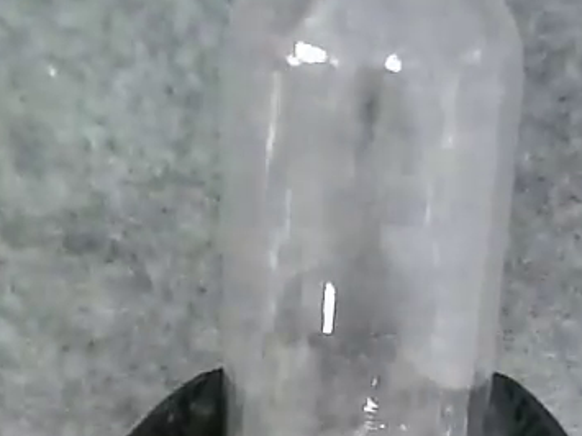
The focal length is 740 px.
viewer distance to the spot at pixel x=243, y=287 ... 12.7 cm
the spot at pixel x=87, y=322 distance from viewpoint ... 13.2 cm
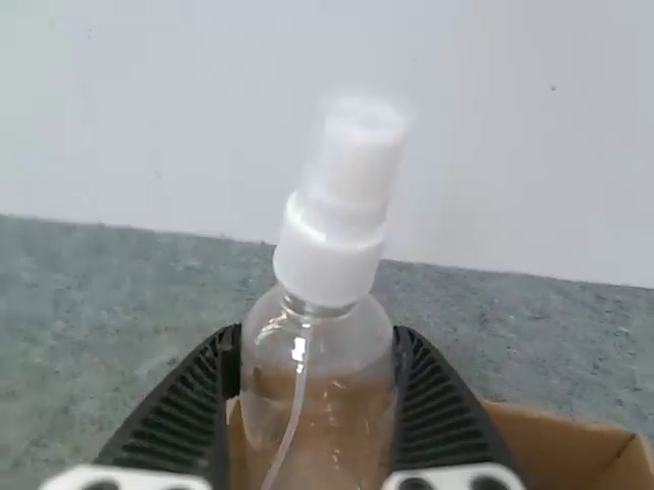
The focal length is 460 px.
viewer distance to the upright bottle @ x=317, y=408 ... 11.8 cm
the wall @ x=153, y=102 distance from viewpoint ... 29.4 cm
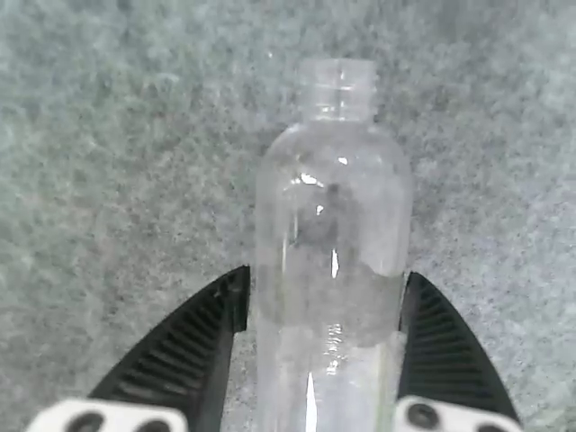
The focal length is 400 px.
viewer distance to the spot at pixel x=524, y=389 ... 17.5 cm
the spot at pixel x=386, y=278 distance from viewpoint ... 13.8 cm
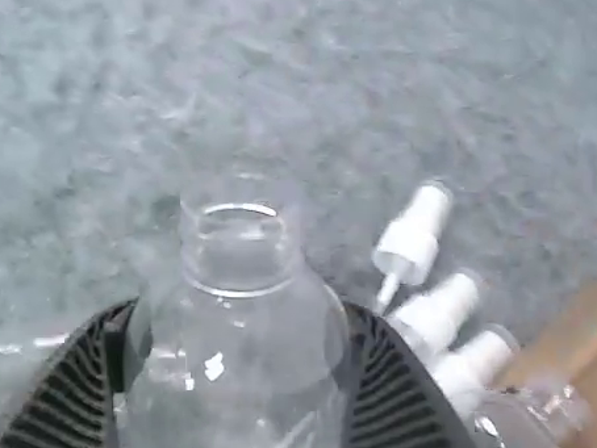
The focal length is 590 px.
viewer distance to the spot at pixel x=449, y=205 ... 26.5 cm
the spot at pixel x=408, y=34 distance from viewpoint ... 29.0 cm
